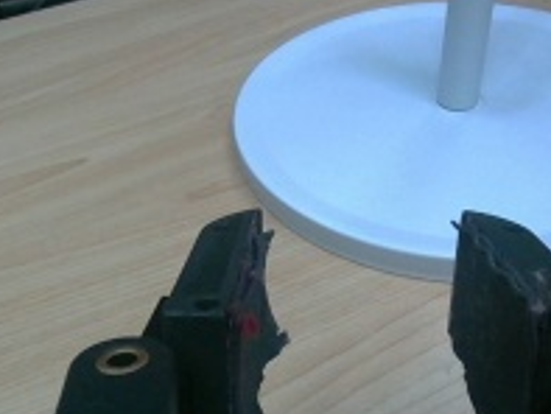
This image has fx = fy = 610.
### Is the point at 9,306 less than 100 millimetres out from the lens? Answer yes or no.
no

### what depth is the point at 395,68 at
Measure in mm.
310 millimetres

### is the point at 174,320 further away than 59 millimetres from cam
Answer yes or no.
yes

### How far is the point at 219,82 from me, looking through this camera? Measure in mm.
339 millimetres

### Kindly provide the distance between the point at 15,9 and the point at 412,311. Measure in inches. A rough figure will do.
81 inches

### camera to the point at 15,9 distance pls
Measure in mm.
1971 millimetres

